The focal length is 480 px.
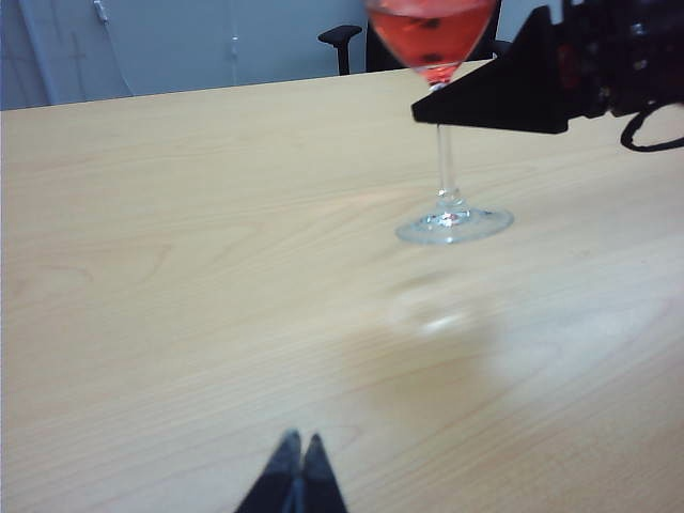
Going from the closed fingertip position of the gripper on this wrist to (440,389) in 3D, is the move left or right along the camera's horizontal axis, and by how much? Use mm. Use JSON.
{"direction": "right", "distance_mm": 58}

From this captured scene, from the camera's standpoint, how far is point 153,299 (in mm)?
318

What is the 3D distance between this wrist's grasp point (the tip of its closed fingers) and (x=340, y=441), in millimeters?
152

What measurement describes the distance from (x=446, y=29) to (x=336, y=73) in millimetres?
1822

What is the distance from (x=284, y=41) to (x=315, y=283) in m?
1.69

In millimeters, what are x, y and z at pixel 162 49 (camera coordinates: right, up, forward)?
(-637, 705, 1652)

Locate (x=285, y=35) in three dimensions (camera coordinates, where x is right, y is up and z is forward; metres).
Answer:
(-0.240, 0.816, 1.790)

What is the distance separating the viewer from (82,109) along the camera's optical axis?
1.957 ft

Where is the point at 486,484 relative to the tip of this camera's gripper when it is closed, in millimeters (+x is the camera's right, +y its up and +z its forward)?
(71, -66, 128)

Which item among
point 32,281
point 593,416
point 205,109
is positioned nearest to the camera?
point 593,416

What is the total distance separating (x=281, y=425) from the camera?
244 mm

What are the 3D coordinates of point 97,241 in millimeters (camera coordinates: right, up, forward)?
(-192, 13, 370)

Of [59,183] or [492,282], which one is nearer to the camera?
[492,282]

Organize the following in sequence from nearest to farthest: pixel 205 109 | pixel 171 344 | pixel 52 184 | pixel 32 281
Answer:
1. pixel 171 344
2. pixel 32 281
3. pixel 52 184
4. pixel 205 109

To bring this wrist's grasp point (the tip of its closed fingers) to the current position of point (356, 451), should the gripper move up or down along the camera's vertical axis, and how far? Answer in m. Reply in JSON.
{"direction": "down", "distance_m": 0.055}

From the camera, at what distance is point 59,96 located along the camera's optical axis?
1.60 meters

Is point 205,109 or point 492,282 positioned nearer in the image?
point 492,282

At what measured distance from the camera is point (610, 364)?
0.931ft

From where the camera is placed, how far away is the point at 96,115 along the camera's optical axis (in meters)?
0.58

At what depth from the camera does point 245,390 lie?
261 millimetres

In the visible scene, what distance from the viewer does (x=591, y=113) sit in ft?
0.79

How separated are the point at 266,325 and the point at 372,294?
2.94 inches

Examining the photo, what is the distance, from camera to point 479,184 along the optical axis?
46.7 cm

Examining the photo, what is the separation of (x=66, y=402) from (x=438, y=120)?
9.92 inches

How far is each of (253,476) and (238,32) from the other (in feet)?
5.83

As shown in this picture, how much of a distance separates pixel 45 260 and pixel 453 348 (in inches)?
11.44

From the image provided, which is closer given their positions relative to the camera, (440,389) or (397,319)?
(440,389)
